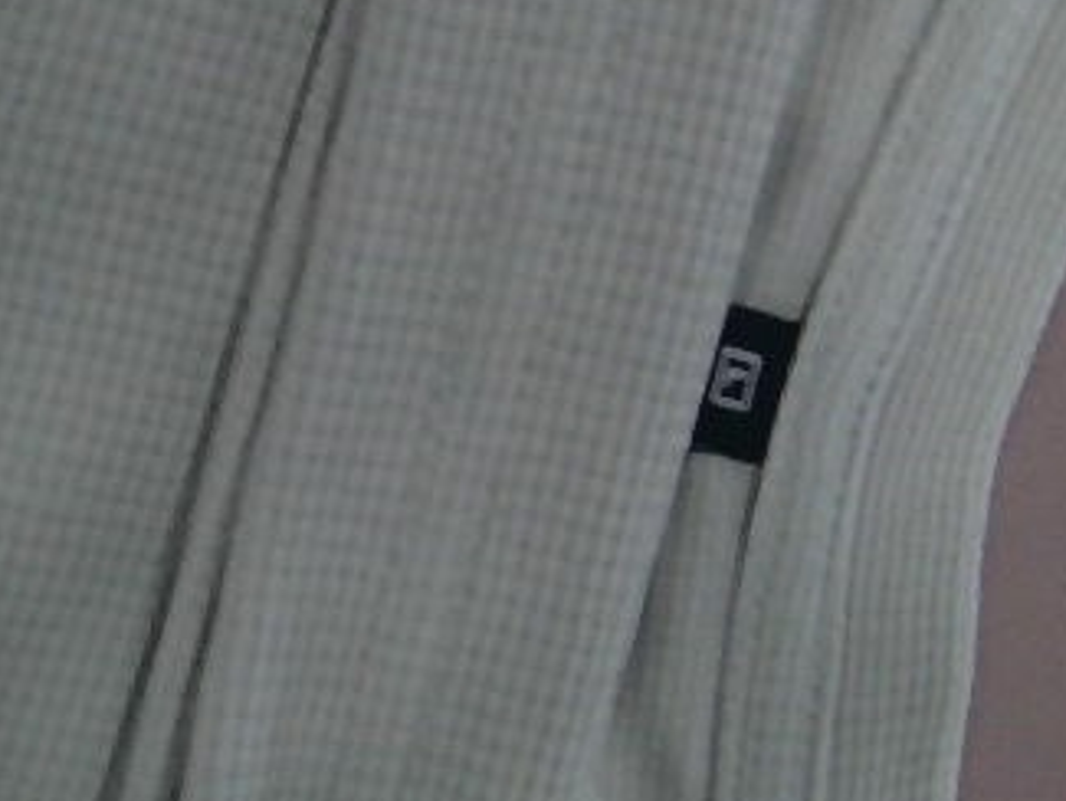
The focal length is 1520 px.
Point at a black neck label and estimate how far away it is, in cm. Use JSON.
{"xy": [759, 343], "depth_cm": 14.7}
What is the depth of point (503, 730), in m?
0.146
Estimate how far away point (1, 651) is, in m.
0.138
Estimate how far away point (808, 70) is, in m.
0.145
